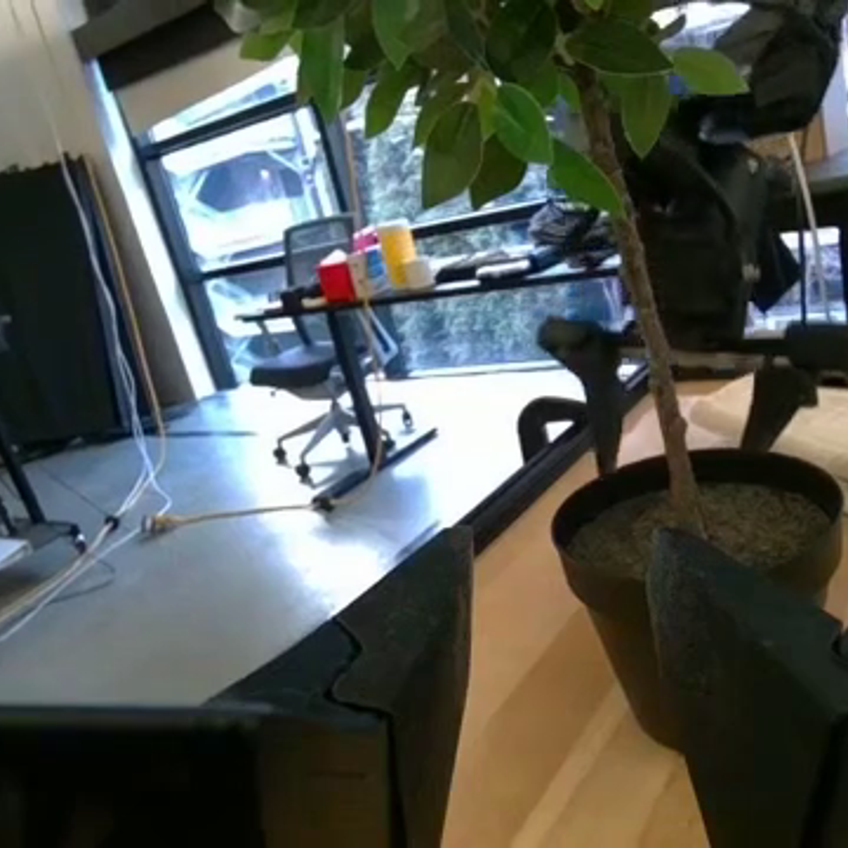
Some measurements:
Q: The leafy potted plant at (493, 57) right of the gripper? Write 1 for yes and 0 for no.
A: 0
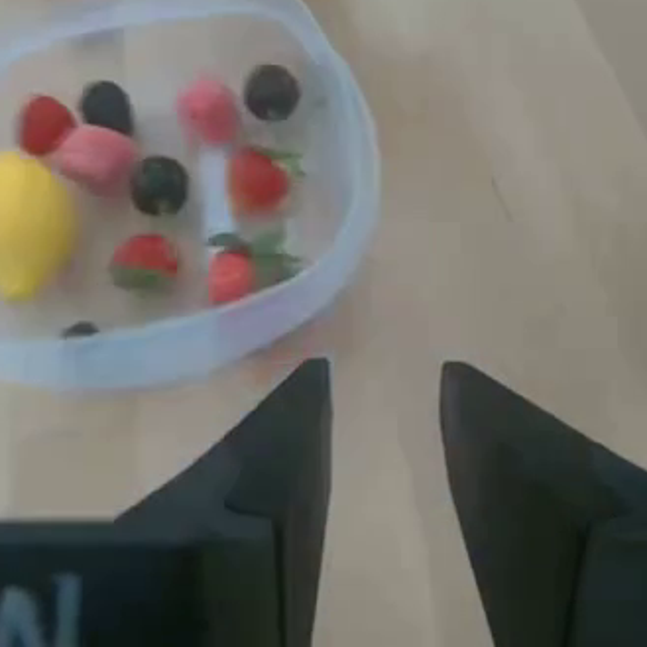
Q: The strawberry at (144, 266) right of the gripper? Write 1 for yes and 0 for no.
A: 0
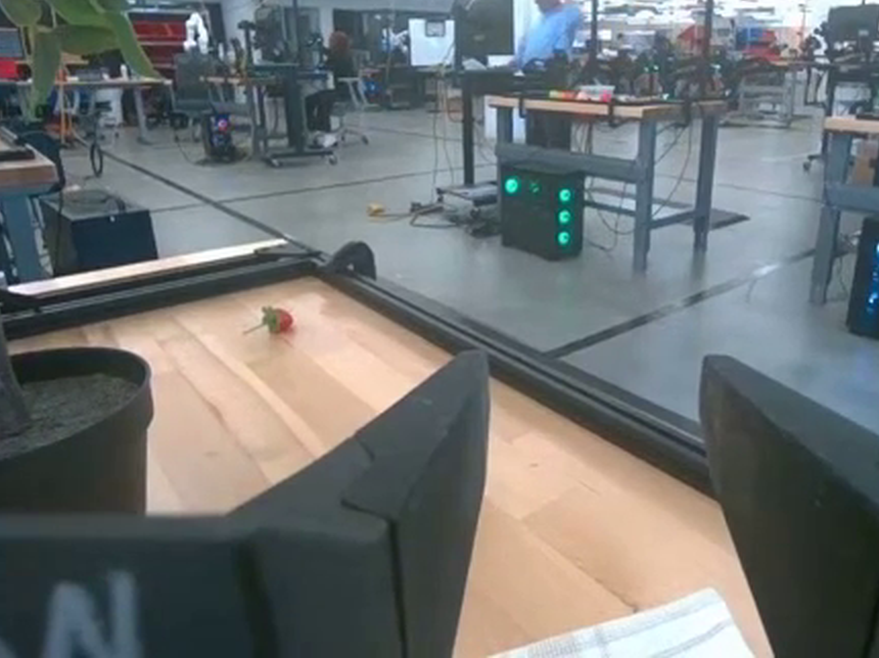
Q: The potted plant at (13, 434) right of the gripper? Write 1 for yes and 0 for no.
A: 0
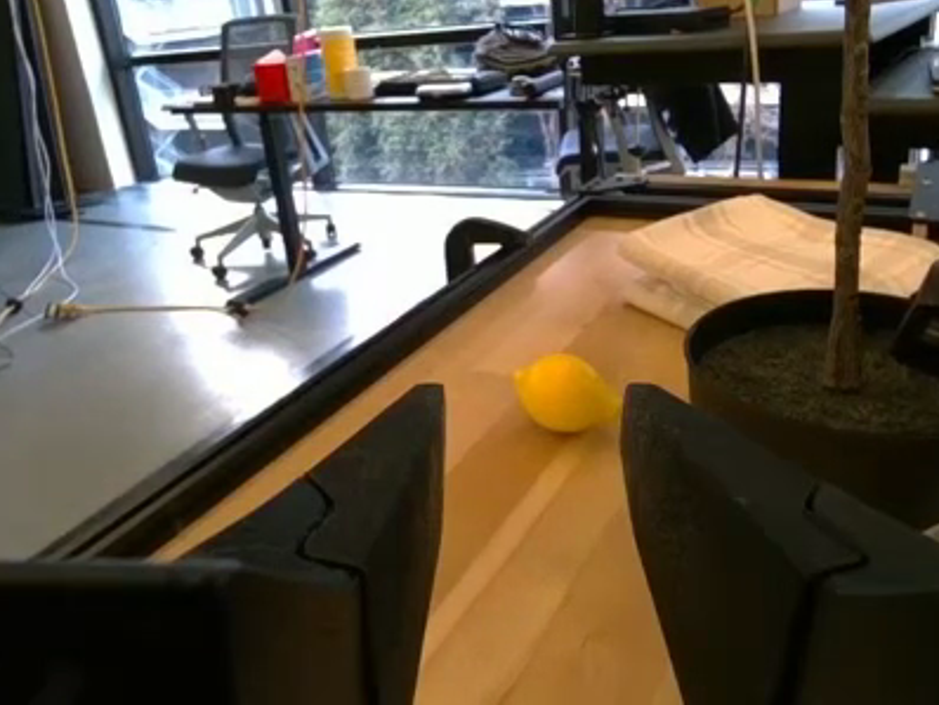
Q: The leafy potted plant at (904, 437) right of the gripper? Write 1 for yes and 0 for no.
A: 1
